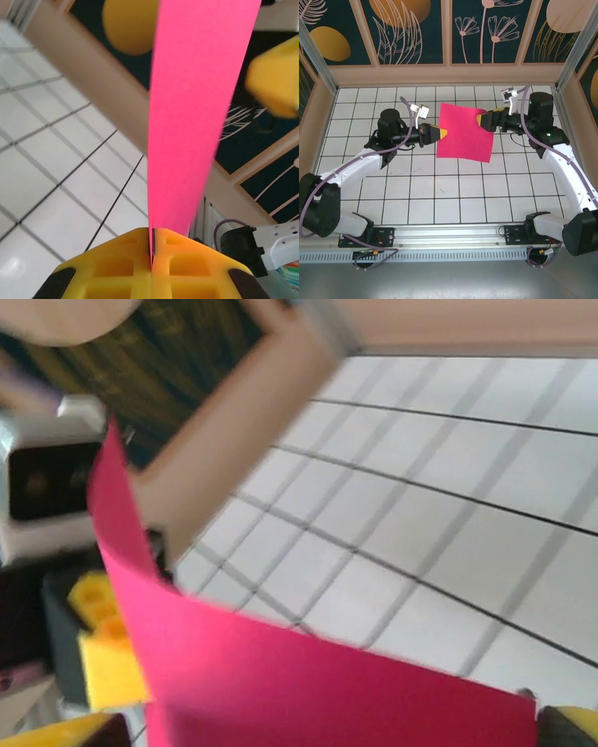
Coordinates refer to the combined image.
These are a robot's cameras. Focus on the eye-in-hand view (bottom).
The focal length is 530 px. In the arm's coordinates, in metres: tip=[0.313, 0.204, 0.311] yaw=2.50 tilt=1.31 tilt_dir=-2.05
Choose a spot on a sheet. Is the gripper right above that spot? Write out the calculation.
Sheet: pixel (336, 737)
Spot straight below the gripper: (332, 738)
Gap right in the image ≈ 0.003 m
Gap up in the image ≈ -0.002 m
Image right, in the arm's axes = (cos(yaw), sin(yaw)) = (cos(2.50), sin(2.50)) = (-0.801, 0.598)
Image up, in the arm's axes = (-sin(yaw), cos(yaw)) = (-0.598, -0.801)
Move = gap right × image right + gap up × image up = 0.003 × (-0.801, 0.598) + (-0.002) × (-0.598, -0.801) = (-0.001, 0.003) m
New position = tip + move = (0.313, 0.204) + (-0.001, 0.003) = (0.312, 0.207) m
Distance to move = √((-0.001)² + 0.003²) = 0.003 m
Lined up (within 0.02 m)? 0.003 < 0.02, so yes
